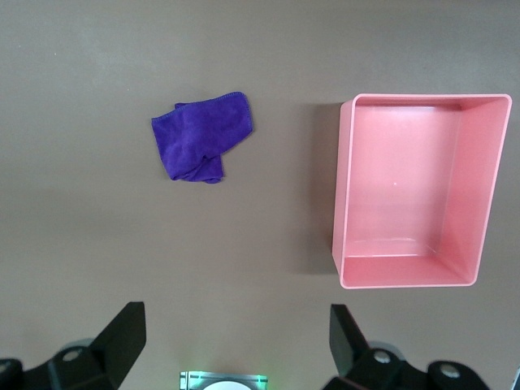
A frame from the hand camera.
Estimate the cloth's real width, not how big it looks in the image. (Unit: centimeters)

16.8

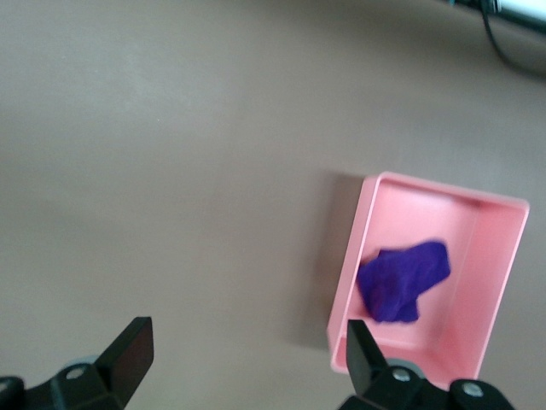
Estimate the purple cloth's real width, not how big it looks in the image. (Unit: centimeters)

16.4

